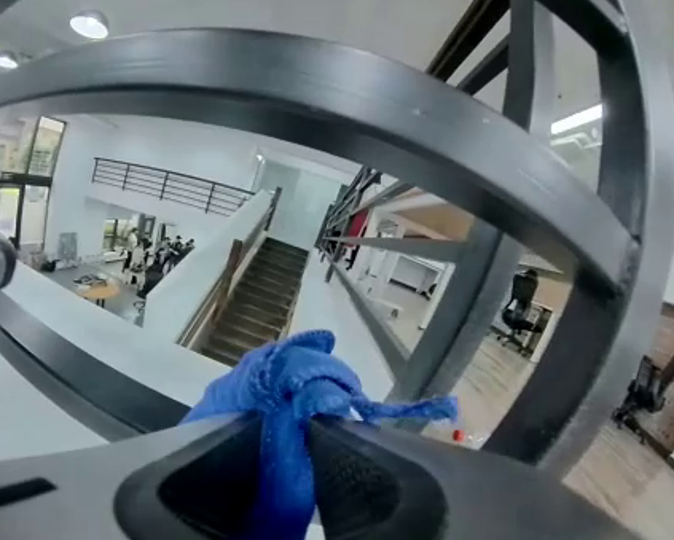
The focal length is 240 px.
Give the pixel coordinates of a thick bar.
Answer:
(293, 93)

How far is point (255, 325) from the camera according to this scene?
13.825 ft

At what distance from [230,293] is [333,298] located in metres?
3.786

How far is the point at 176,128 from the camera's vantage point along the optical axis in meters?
5.675

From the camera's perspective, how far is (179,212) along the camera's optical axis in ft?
19.254

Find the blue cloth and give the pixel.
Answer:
[287, 406]

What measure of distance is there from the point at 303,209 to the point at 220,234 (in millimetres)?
4912

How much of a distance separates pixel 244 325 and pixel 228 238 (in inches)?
64.66

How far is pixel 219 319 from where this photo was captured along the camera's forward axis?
3.996m

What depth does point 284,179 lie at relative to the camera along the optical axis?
25.749 ft

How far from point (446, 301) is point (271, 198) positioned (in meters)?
6.373

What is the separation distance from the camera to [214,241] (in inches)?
126.19

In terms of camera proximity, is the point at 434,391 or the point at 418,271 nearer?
the point at 434,391

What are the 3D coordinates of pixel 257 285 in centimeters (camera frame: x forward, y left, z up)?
(488.8, 167.5, -32.4)

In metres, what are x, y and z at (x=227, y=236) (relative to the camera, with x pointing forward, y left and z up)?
(3.663, 1.774, 0.584)

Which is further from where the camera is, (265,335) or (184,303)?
(265,335)

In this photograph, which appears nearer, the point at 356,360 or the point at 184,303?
the point at 356,360

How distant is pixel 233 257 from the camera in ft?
13.611

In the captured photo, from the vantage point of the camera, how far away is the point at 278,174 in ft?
25.582
